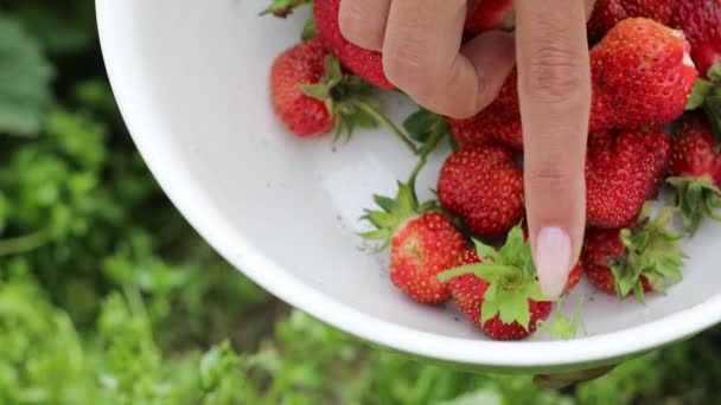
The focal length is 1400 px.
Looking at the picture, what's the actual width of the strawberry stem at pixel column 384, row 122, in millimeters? 2mm
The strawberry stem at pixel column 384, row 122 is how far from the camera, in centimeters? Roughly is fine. 36cm
